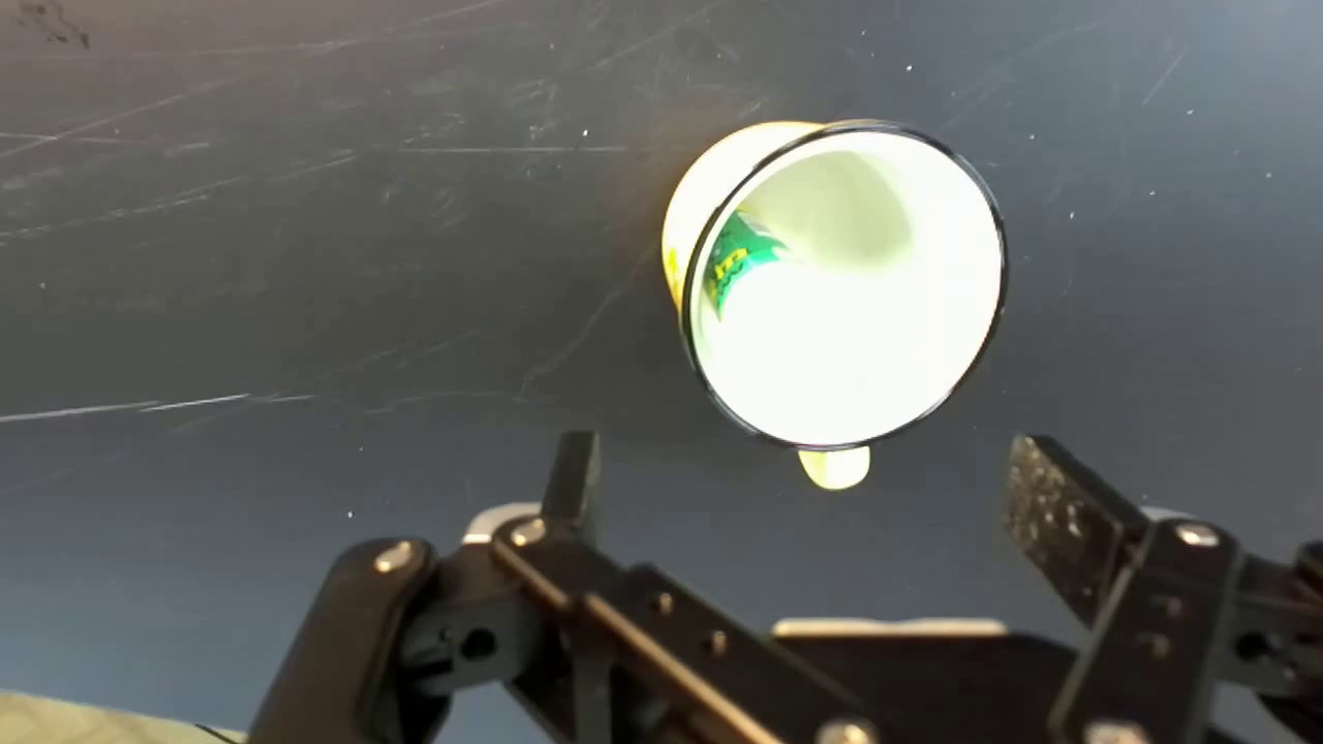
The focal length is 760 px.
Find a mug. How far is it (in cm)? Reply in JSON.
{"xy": [833, 241], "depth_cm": 28.3}
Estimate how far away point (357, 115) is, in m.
0.259
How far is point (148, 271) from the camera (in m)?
0.270
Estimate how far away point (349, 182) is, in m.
0.267
